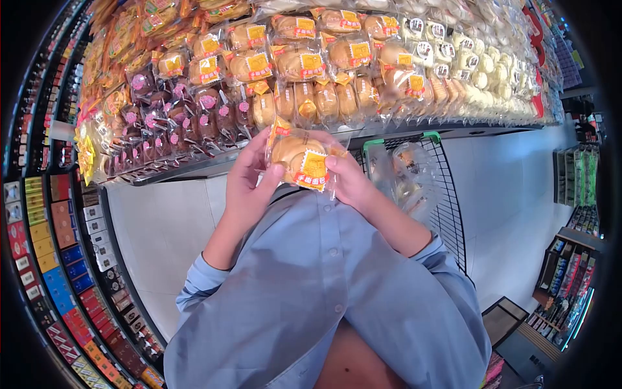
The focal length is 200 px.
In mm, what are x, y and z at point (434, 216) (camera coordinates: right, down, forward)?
(611, 126, 820)

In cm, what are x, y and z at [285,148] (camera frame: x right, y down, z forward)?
(-3.1, -5.8, 26.9)

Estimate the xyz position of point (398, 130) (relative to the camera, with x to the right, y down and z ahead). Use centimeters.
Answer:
(34.2, -22.6, 67.8)

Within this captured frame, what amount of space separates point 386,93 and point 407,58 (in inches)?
4.13

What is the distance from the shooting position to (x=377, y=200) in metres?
0.339

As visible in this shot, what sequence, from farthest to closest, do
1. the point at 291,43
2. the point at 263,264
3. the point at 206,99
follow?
the point at 206,99
the point at 291,43
the point at 263,264

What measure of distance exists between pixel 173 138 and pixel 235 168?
0.862 feet

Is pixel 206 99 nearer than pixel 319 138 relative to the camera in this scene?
No

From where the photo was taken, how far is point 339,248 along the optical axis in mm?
272

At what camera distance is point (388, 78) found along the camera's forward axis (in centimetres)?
33.1

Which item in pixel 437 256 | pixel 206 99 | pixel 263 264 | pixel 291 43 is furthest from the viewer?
pixel 206 99

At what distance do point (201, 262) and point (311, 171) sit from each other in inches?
10.04

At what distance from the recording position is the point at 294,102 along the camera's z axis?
1.310 feet

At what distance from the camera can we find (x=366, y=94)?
386 mm

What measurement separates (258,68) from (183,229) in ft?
5.690

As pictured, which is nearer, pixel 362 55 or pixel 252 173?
pixel 252 173

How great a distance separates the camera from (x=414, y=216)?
0.825 metres

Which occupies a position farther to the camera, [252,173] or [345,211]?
[345,211]

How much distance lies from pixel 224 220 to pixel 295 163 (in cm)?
14.2

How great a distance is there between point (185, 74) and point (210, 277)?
44.3 centimetres

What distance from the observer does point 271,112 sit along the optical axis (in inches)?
15.29

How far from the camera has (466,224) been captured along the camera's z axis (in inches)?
65.43

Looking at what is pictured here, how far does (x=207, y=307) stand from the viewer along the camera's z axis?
0.212 meters
